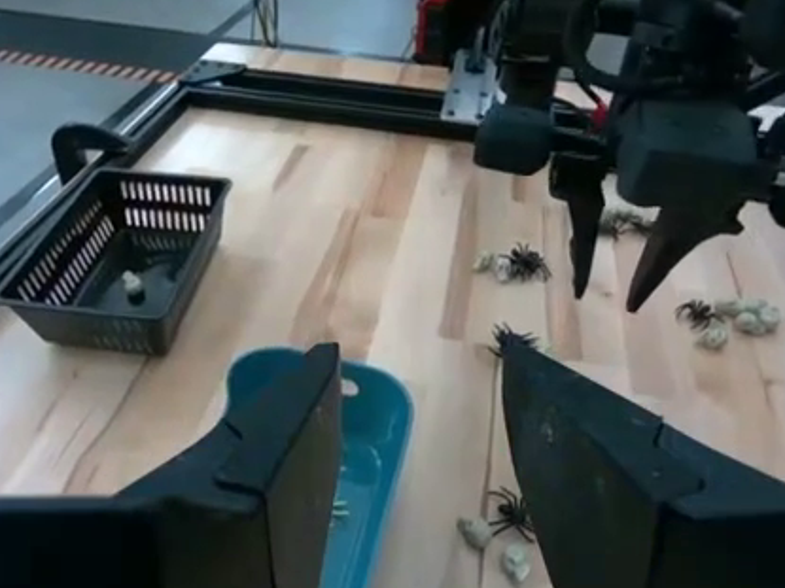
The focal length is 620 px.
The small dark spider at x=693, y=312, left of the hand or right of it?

Should be right.

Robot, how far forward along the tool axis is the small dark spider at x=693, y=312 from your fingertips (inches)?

12.5 inches forward.

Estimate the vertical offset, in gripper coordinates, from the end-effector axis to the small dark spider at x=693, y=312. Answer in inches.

It's 5.2 inches down in the gripper's frame.

